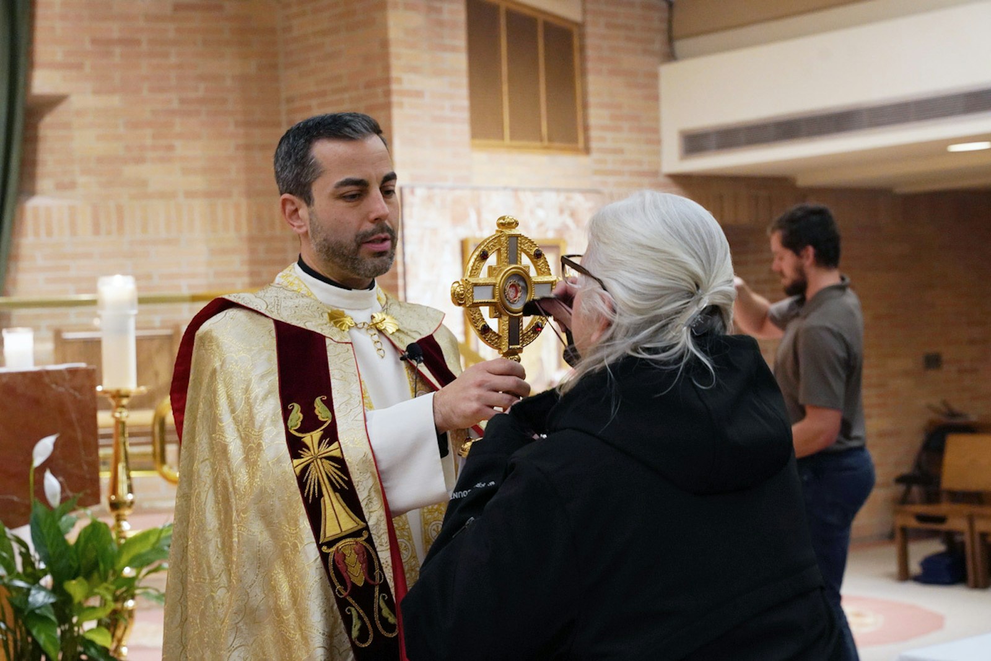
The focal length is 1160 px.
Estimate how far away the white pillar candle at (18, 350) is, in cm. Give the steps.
Opposite edges: (18, 327), (18, 369)
Physical span ≈ 12.8 cm
Apparent span = 369 - 327 = 42 px
Distance from the camera = focal length · physical span / apparent span = 1160 · 12.8 / 42 = 353.5 cm
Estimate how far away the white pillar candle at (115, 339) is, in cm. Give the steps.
Opposite edges: (117, 274), (120, 389)
Physical span ≈ 32.3 cm
Apparent span = √((120 - 117)² + (389 - 274)²) = 115 px
Distance from the camera = focal length · physical span / apparent span = 1160 · 32.3 / 115 = 325.8 cm
